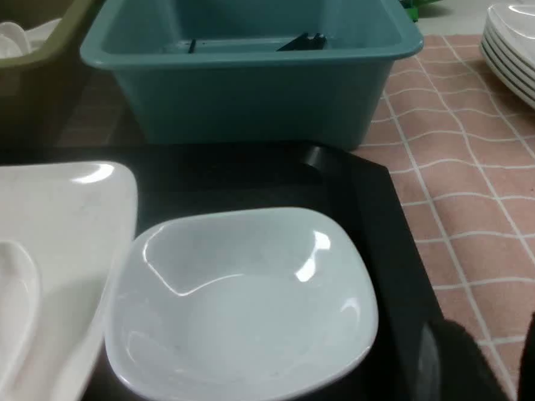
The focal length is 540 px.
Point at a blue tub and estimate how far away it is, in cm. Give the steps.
Position in the image: (247, 103)
Endpoints: (102, 70), (390, 70)
Span in pixels = 390 - 102 = 288 px
Real span ≈ 18.7 cm
Distance = focal length * real span / span in pixels = 540 * 18.7 / 288 = 35.1 cm
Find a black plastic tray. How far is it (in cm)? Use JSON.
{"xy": [380, 231], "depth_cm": 31.9}
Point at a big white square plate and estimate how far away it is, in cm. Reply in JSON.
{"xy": [37, 193], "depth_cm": 36.1}
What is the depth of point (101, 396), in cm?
26.0
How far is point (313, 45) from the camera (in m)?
0.590
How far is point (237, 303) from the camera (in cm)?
30.2
